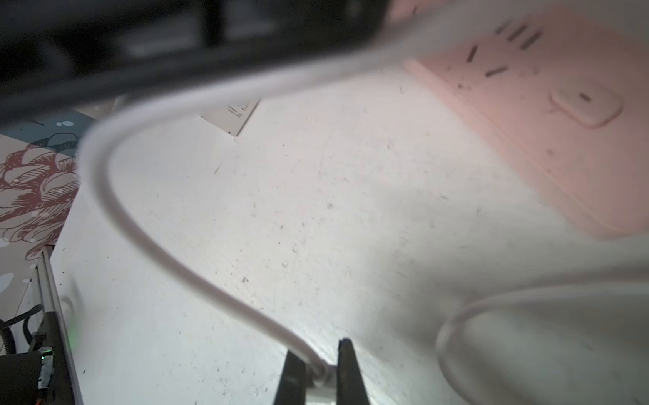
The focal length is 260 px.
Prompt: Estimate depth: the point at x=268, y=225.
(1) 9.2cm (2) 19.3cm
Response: 2

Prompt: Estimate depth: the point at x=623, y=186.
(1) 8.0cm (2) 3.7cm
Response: 1

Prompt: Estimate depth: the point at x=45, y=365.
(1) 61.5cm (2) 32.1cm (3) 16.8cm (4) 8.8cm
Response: 2

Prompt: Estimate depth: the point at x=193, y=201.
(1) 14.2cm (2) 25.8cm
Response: 2

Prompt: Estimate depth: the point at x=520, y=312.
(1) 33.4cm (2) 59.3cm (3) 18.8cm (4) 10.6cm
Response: 4

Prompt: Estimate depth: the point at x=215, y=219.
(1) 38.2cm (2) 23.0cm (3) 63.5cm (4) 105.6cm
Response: 2

